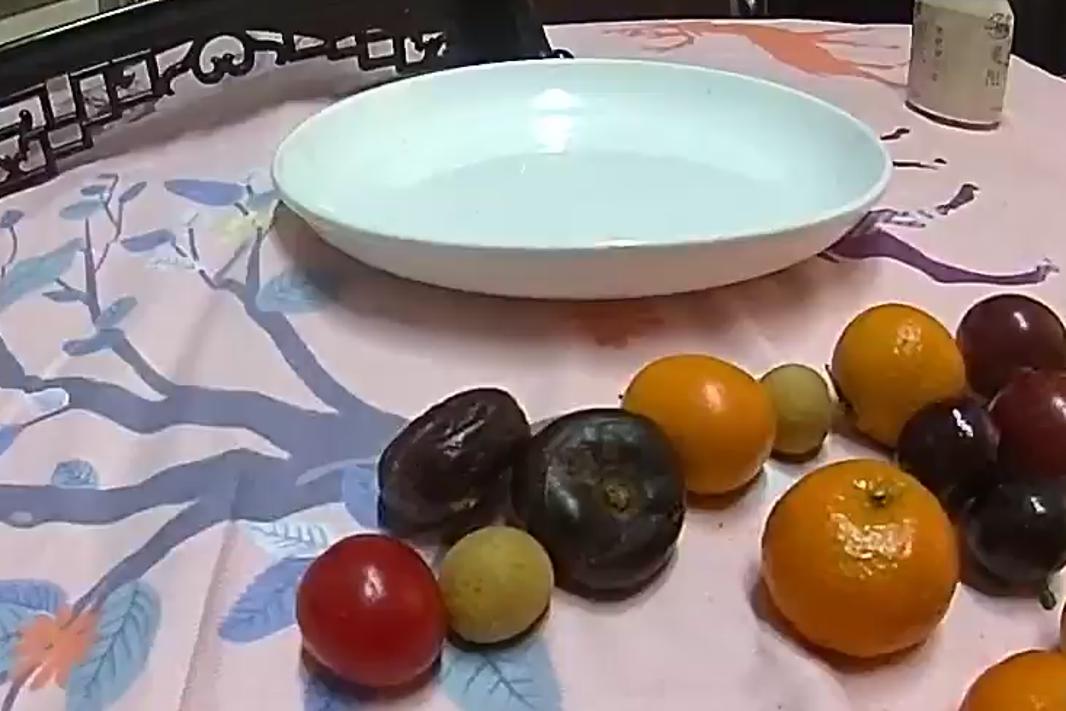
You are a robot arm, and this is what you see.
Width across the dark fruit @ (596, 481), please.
4 cm

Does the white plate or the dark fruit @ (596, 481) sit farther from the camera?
The white plate

